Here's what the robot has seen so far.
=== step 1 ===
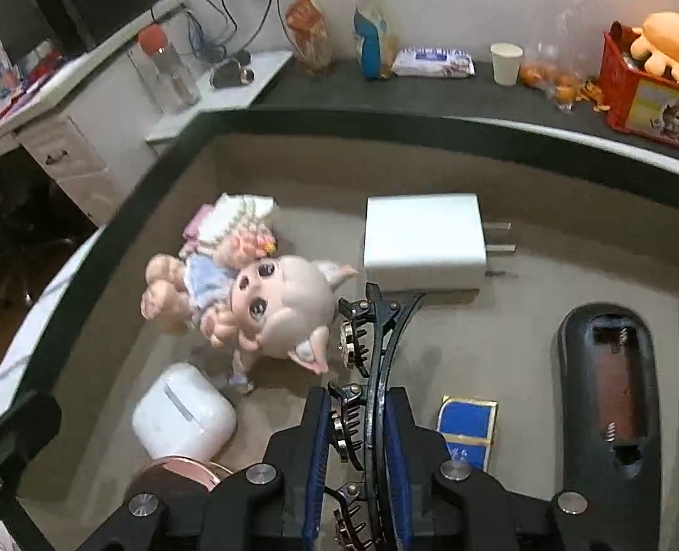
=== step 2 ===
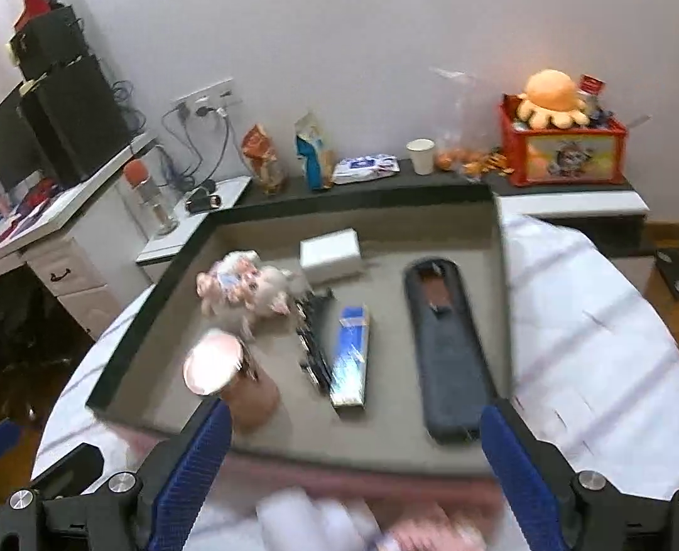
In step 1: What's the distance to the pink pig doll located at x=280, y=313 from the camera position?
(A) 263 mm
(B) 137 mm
B
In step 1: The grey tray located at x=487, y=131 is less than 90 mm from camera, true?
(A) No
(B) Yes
A
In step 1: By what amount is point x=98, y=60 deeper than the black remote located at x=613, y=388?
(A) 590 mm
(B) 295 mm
A
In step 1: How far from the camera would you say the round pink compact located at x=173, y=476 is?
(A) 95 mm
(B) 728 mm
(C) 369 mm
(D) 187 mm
A
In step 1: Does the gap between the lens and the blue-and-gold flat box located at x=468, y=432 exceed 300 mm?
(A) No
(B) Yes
A
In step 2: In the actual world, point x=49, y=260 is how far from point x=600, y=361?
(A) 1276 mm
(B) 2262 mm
A
